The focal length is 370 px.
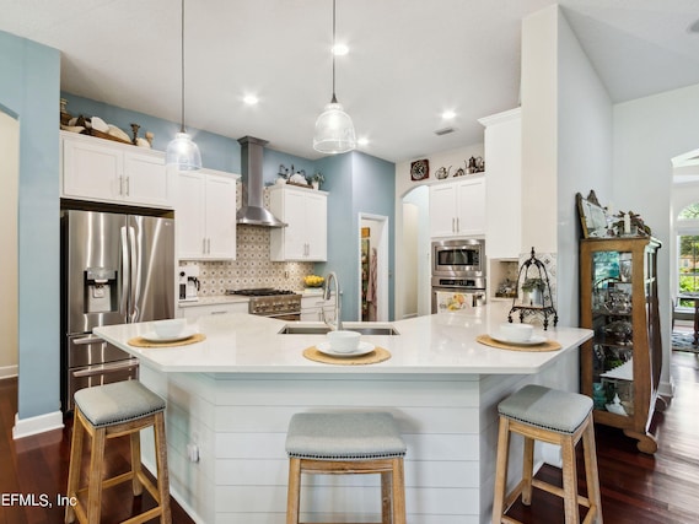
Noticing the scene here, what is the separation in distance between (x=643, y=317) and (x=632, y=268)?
0.35 m

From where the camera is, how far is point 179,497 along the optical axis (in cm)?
197

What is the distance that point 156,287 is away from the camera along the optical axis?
3.58 meters

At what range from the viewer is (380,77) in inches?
133

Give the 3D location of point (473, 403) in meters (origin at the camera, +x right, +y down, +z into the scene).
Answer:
(0.55, 0.63, 1.70)

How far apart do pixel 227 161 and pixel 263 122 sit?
2.83 ft

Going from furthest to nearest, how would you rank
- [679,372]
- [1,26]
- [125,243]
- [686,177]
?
[686,177], [679,372], [125,243], [1,26]

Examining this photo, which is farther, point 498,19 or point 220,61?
point 220,61

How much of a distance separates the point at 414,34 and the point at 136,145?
287cm

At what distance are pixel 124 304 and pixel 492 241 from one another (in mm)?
3370

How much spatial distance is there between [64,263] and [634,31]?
4714 mm

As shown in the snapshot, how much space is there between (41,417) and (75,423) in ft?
4.64

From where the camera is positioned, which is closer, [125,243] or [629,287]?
[629,287]

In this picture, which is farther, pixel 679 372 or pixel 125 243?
pixel 679 372

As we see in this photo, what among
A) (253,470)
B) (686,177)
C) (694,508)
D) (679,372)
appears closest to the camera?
(253,470)

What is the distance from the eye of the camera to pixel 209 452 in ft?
5.70

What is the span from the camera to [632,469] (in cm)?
242

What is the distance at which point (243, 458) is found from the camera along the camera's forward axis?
1.69 metres

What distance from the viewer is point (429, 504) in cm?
173

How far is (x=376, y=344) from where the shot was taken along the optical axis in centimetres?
181

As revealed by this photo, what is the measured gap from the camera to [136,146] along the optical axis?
3625 mm

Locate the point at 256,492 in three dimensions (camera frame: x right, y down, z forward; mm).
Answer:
(-430, 1058, 1700)

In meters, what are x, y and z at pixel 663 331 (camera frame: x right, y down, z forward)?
(3.09, 0.69, 3.82)
